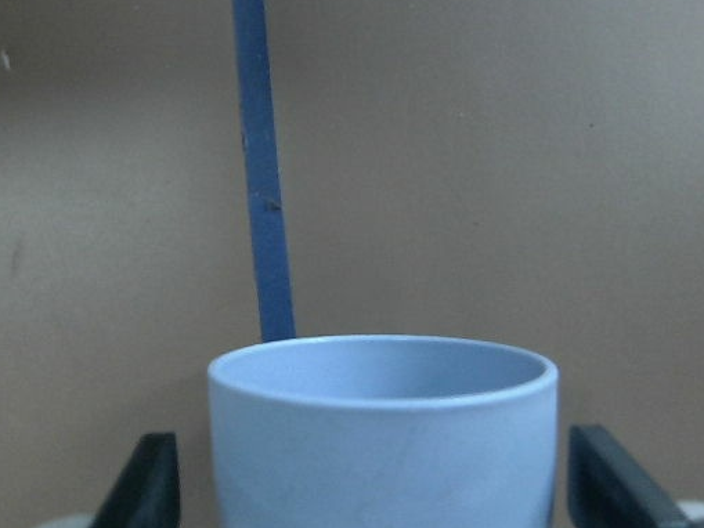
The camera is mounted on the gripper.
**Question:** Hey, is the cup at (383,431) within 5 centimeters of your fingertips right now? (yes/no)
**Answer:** Yes

